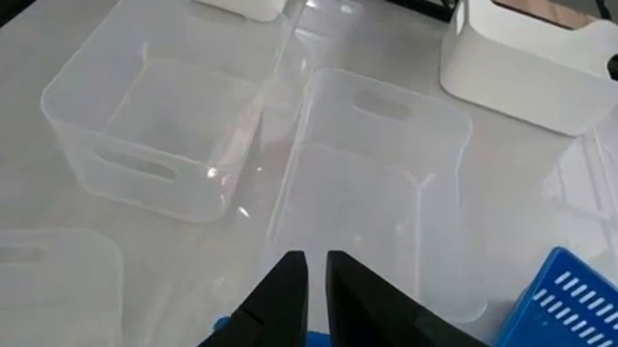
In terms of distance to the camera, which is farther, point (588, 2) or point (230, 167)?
point (588, 2)

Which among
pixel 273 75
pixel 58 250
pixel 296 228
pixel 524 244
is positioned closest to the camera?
pixel 58 250

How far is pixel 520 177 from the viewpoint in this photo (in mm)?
471

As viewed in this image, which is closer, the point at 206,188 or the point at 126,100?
the point at 206,188

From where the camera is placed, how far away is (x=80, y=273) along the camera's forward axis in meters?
0.29

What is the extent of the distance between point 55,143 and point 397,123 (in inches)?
12.64

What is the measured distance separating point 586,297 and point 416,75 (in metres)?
0.30

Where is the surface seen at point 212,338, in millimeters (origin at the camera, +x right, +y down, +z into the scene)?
(-14, 24, 63)

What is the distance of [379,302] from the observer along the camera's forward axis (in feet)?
0.25

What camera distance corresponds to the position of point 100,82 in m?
0.37

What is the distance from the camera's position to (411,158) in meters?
0.45

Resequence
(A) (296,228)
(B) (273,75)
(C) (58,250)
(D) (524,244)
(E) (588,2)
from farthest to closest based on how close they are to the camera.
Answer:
(E) (588,2)
(B) (273,75)
(D) (524,244)
(A) (296,228)
(C) (58,250)

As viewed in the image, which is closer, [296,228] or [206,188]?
[206,188]

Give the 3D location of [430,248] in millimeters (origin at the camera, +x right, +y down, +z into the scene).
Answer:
(103, 64, 385)

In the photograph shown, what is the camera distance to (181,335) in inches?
11.27

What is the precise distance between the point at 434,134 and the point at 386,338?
16.90 inches

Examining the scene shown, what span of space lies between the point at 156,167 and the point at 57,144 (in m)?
0.12

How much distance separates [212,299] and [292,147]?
16.6 centimetres

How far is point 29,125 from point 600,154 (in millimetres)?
588

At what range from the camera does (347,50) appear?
53.8cm

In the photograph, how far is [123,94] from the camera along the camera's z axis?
16.04 inches

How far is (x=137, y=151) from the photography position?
0.28m

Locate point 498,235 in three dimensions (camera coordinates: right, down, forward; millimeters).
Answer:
(170, 57, 412)
